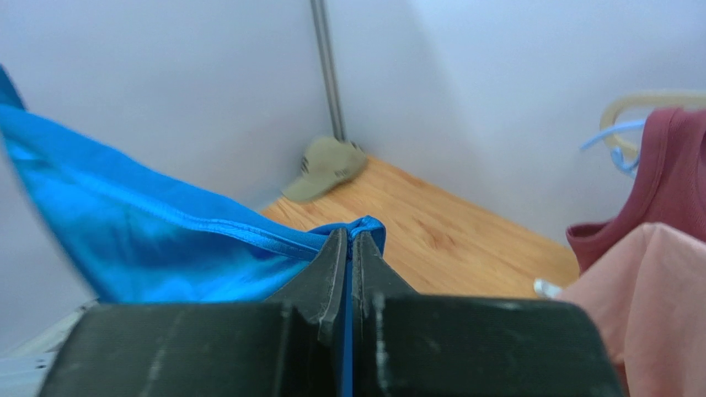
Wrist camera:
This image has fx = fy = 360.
The Euclidean distance from the surface at [237, 48] to the surface at [658, 76] measures 77.9 cm.
Looking through the camera, the surface at [237, 48] is about 81.3 cm away.
The front-to-back separation from the surface at [145, 266] back to the surface at [176, 124] is 59.0 cm.
The depth of the surface at [181, 262] is 19.0 cm.
In camera coordinates, the surface at [658, 76] has a depth of 49.2 cm.
The surface at [611, 46] lies at a distance from the surface at [444, 207] of about 46.3 cm.
